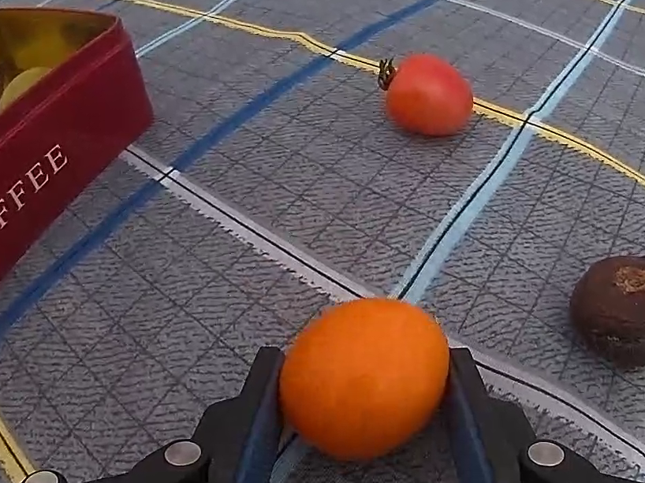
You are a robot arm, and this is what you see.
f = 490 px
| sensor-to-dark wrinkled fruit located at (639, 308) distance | 11 centimetres |
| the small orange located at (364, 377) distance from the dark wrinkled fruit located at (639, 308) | 7 centimetres |
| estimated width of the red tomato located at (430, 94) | 3 centimetres |
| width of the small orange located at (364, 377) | 4 centimetres |
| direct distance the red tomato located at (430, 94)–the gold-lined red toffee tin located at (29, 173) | 15 centimetres |
